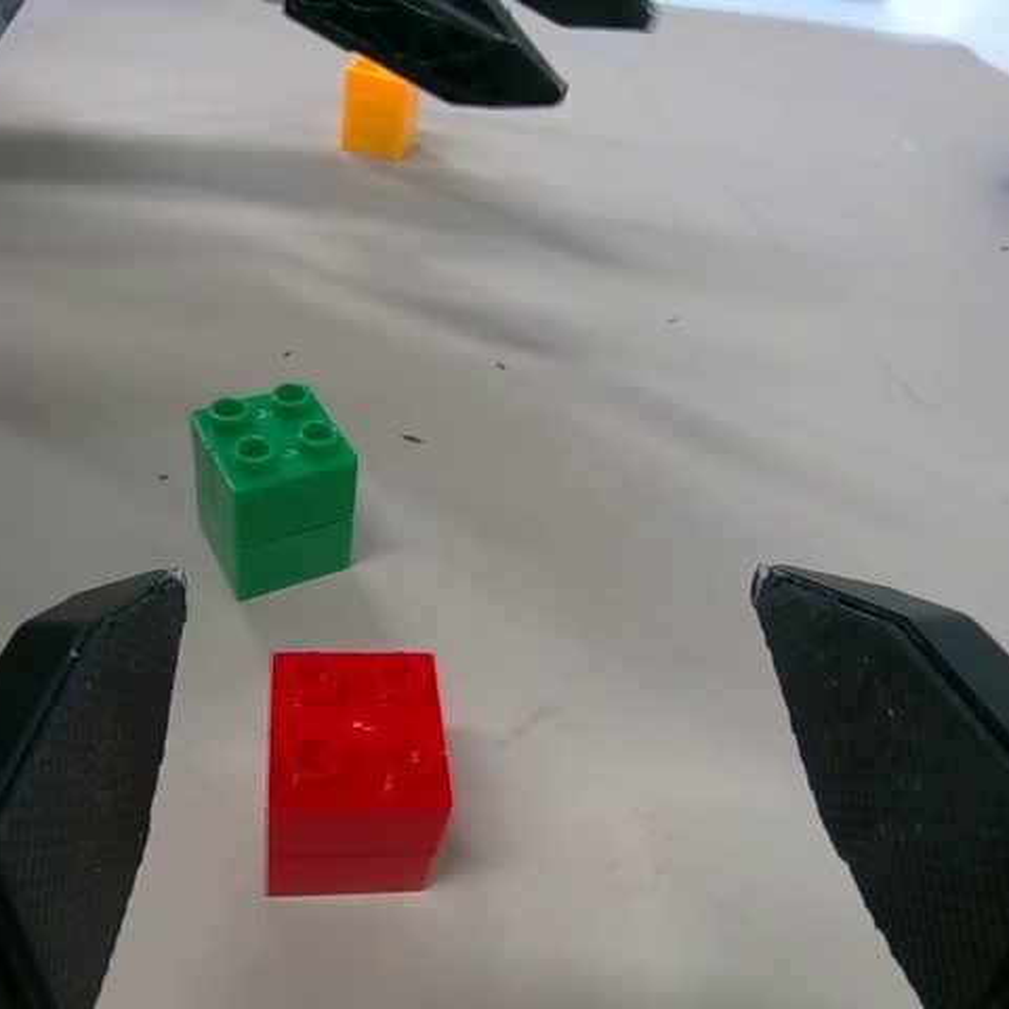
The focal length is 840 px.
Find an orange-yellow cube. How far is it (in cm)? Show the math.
Position in the image: (383, 104)
Edge pixels: (344, 102), (417, 113)
Apparent size = sqrt((417 - 344)^2 + (113 - 102)^2) = 74 px
Physical size: about 3.3 cm
Distance = focal length * physical size / apparent size = 840 * 3.3 / 74 = 37.5 cm
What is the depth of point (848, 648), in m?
0.083
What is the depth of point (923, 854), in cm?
7.1
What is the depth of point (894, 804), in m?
0.075
